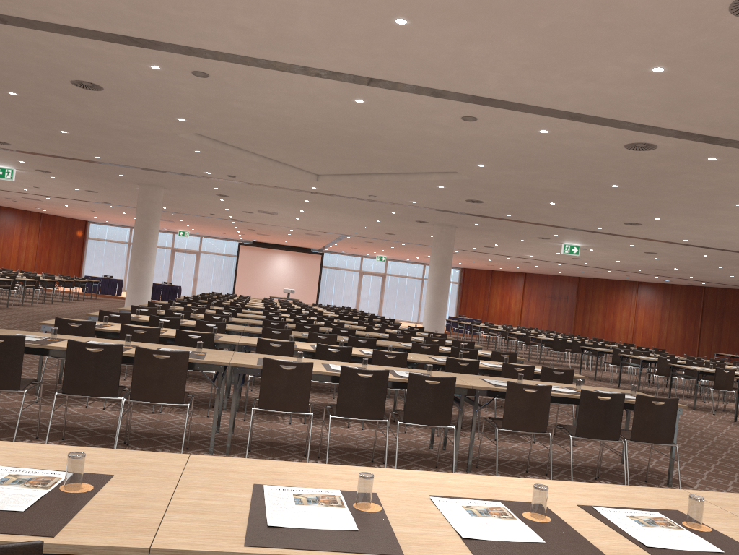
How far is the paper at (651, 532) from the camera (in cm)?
237.2
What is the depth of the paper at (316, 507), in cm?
217.5
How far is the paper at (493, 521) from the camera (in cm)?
226.0
